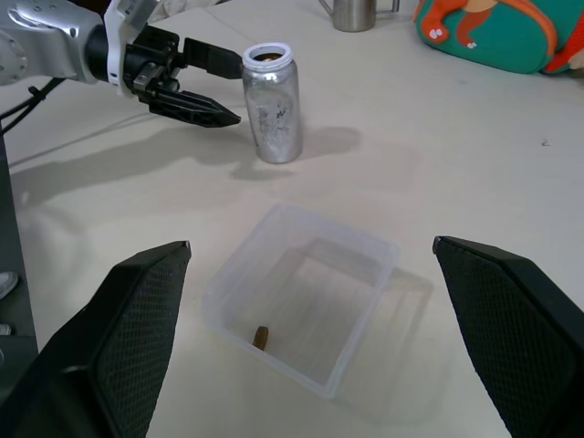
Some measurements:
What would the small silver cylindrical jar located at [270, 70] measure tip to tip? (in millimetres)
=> 115 millimetres.
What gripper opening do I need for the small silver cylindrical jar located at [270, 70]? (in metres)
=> Looks like 0.049 metres.
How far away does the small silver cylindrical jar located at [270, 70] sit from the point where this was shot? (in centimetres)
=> Maybe 30.9 centimetres.
